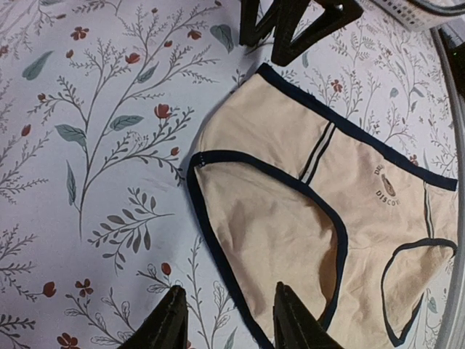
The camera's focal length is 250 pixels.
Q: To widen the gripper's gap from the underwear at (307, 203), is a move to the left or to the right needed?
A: Left
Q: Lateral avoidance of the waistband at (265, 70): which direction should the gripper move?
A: Left
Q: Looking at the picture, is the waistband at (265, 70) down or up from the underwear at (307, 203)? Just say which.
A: Up
